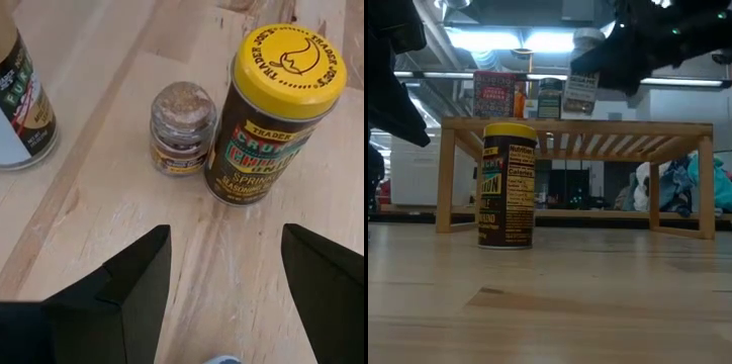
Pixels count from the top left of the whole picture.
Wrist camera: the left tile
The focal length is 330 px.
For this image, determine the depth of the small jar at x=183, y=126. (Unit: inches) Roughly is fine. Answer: 7 inches
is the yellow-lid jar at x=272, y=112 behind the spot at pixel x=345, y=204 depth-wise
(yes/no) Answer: no
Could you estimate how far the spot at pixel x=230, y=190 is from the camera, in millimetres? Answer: 209 millimetres
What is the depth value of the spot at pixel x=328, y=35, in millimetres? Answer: 316 millimetres
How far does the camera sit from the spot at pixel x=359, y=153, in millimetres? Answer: 257 millimetres
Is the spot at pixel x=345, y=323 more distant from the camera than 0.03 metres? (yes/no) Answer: yes
